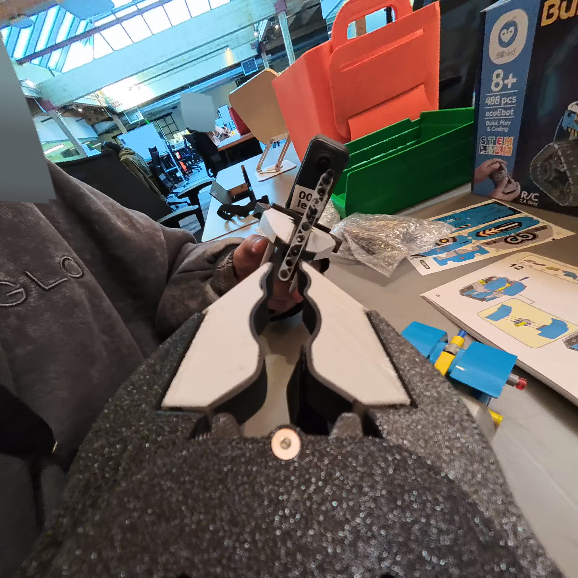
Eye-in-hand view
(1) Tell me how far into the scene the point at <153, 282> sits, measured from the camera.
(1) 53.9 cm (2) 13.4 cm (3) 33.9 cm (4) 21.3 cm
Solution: 3
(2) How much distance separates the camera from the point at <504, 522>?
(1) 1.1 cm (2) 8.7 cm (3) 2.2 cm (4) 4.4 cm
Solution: 4
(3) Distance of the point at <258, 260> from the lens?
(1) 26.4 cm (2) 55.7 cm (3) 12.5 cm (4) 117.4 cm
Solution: 1
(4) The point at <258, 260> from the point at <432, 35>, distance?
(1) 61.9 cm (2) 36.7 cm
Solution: 1
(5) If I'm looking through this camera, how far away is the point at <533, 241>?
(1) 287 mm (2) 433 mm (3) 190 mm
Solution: 1
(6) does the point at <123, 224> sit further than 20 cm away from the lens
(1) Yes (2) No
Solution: 1
